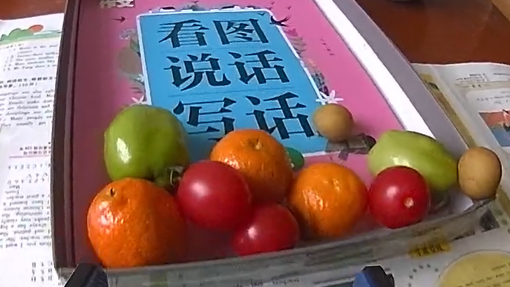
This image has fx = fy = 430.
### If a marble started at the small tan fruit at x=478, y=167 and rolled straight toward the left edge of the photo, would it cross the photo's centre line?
Yes

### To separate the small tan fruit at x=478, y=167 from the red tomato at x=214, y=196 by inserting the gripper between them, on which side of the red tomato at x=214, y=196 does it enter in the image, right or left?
Right

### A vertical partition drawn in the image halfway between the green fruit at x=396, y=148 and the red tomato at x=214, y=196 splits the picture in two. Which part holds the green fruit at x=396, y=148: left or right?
Right

